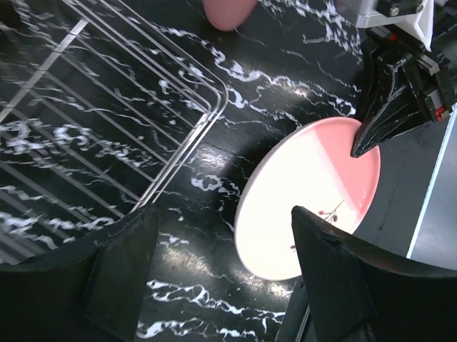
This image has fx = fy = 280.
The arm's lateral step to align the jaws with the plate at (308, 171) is 0.092 m right.
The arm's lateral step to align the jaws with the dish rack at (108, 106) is 0.165 m left.
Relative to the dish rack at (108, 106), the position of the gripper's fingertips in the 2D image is lower.
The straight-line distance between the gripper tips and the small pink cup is 0.299 m.
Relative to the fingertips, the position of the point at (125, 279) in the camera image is lower.
